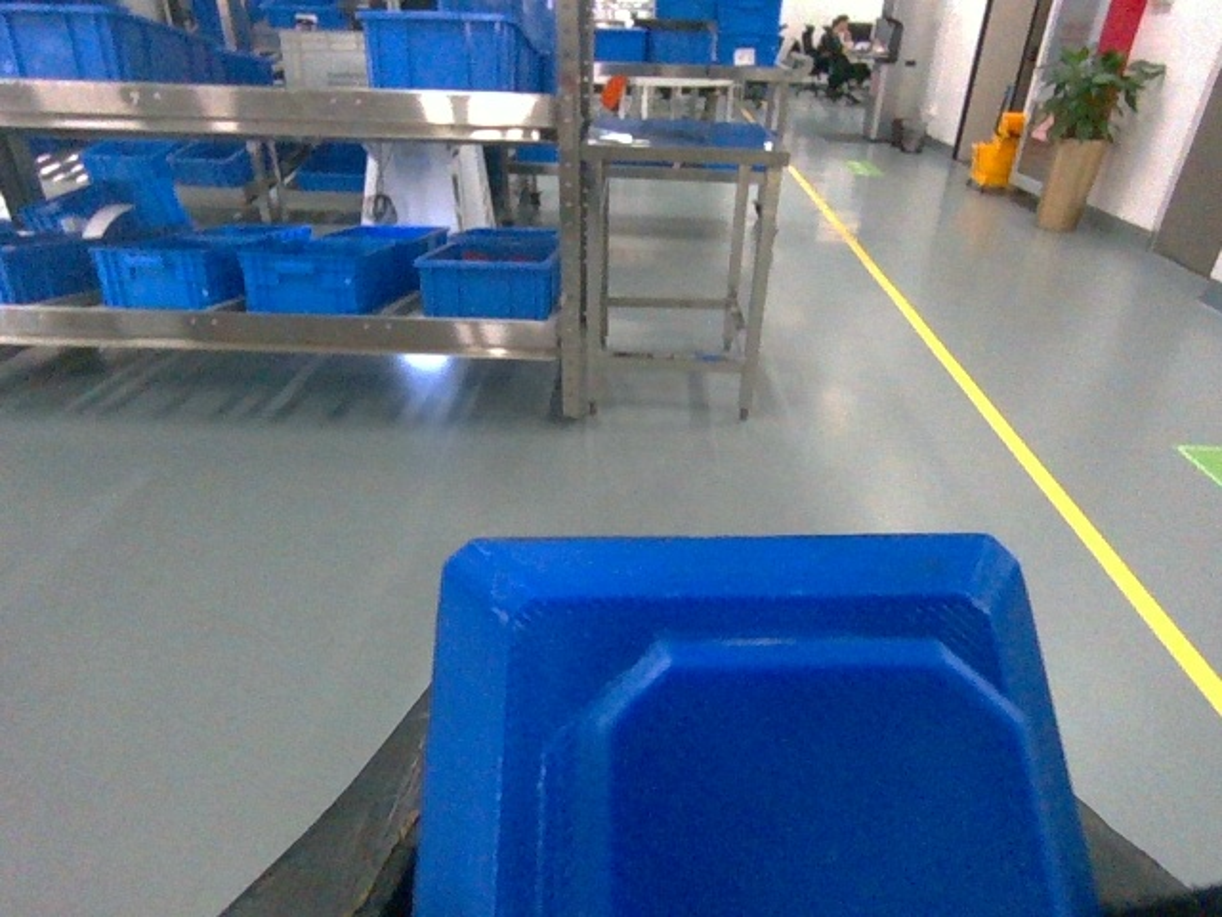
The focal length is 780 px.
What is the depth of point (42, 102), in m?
1.774
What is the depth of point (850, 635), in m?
0.062
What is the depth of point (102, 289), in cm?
226.0
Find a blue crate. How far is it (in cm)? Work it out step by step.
Pixel: (485, 276)
Edge pixels: (420, 275), (558, 279)
Size in the image = √((558 - 420)² + (279 - 275)²) = 138 px
True size ≈ 36.0 cm
Distance = focal length × true size / size in the image = 780 × 36.0 / 138 = 203.5 cm
